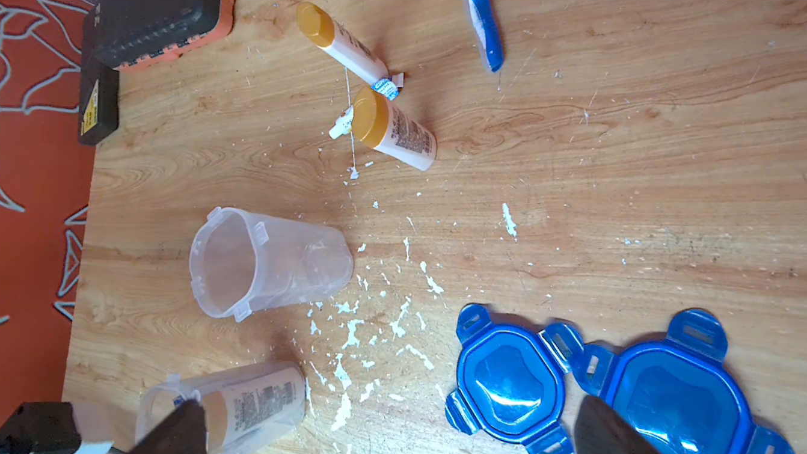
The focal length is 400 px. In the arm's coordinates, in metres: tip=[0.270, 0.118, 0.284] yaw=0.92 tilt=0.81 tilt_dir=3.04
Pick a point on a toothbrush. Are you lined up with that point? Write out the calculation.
Toothbrush: at (483, 15)
Going straight down, the gripper lands at: (556, 322)
Error right in the image ≈ -0.045 m
Error up in the image ≈ 0.259 m
Image right, in the arm's axes = (cos(yaw), sin(yaw)) = (cos(0.92), sin(0.92)) = (0.606, 0.796)
Image up, in the arm's axes = (-sin(yaw), cos(yaw)) = (-0.796, 0.606)
Move = error right × image right + error up × image up = -0.045 × (0.606, 0.796) + 0.259 × (-0.796, 0.606) = (-0.233, 0.121) m
Target = tip + move = (0.270, 0.118) + (-0.233, 0.121) = (0.037, 0.239) m
Length of the move = √((-0.233)² + 0.121²) = 0.263 m
Lined up (within 0.02 m)? 0.263 ≥ 0.02, so no
